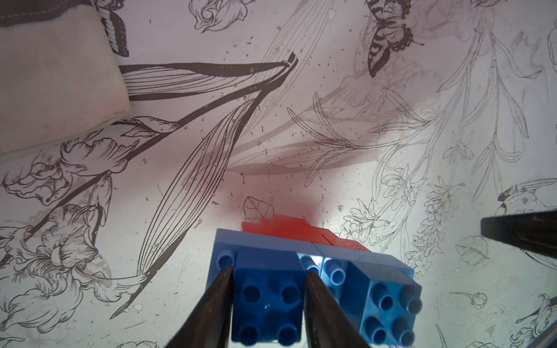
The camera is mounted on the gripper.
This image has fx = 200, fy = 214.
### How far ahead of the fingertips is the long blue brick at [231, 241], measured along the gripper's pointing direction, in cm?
1.8 centimetres

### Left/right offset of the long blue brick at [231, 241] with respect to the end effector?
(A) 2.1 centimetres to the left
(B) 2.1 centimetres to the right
A

